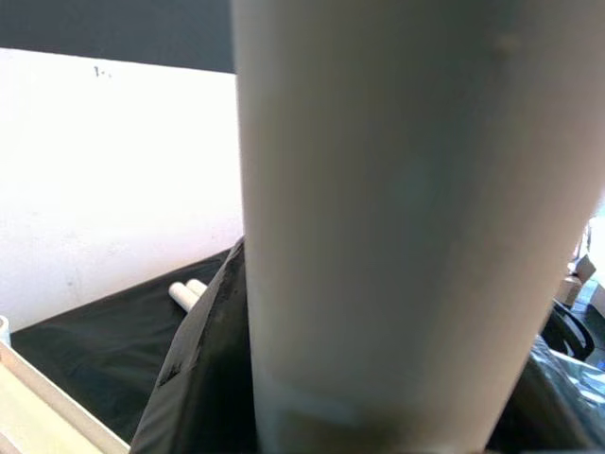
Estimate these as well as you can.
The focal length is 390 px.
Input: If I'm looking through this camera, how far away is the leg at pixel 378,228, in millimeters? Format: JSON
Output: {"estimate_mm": 47}
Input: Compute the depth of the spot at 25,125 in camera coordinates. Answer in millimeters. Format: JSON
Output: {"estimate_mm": 509}
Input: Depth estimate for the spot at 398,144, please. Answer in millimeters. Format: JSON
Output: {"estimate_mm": 43}
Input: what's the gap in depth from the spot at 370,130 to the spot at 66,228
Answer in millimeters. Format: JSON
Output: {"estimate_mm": 551}
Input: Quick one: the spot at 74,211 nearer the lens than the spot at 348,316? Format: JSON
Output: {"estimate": false}
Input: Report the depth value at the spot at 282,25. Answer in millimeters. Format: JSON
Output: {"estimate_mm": 44}
